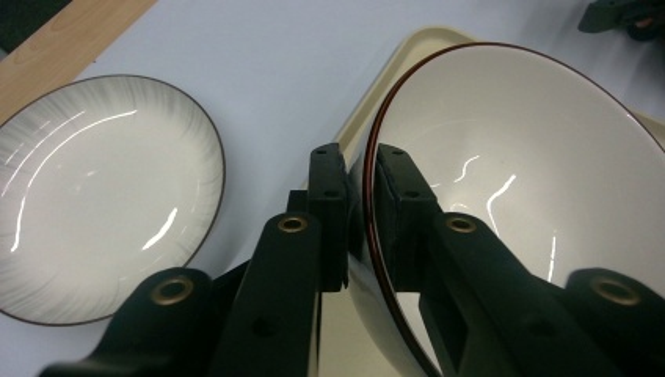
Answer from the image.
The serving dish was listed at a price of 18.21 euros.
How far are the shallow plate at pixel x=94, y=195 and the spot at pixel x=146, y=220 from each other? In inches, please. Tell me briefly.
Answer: Approximately 1.9 in.
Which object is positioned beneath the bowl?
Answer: A cream-coloured tray is beneath the bowl.
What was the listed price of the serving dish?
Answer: 18.21 euros
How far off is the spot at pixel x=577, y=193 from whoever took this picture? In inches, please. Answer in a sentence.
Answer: The spot at pixel x=577, y=193 sits about 5.3 in away.
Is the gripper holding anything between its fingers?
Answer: Yes, it is.
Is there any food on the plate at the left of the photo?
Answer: No, the plate at the left is empty.
